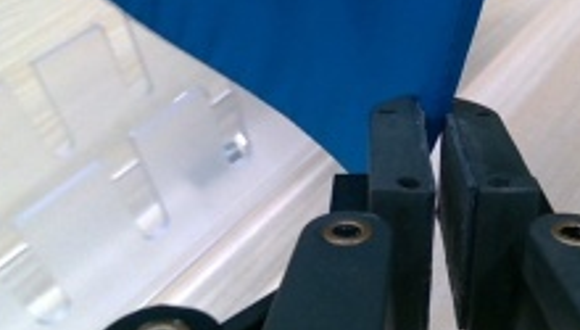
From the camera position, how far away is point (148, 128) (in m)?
0.188

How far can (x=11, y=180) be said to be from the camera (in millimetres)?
249

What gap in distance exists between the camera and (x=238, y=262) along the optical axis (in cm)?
23.2

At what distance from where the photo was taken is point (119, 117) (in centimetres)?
26.5

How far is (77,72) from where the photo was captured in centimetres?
24.2

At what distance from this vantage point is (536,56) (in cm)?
27.0

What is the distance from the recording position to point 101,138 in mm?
262

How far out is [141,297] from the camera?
22.1 cm

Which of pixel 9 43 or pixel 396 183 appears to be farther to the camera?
pixel 9 43

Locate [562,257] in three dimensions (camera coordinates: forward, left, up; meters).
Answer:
(0.066, -0.033, -0.011)

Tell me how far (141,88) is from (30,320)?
11.4cm

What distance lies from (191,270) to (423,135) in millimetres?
155

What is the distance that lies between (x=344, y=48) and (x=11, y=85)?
0.138m

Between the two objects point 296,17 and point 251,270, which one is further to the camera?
point 251,270

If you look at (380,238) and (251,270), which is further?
(251,270)

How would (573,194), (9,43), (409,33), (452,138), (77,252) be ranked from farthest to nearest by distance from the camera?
(9,43)
(573,194)
(77,252)
(409,33)
(452,138)

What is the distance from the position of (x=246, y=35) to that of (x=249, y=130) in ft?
0.179

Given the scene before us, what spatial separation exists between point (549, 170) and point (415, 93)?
120 millimetres

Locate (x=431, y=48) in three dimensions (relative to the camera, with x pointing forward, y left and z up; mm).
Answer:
(126, -32, 26)

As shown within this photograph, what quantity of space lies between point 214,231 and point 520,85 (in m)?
0.154

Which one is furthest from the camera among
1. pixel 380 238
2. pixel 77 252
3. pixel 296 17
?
pixel 77 252

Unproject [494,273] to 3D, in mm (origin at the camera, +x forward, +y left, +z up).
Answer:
(81, -30, -16)

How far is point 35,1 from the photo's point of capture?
15.53 inches
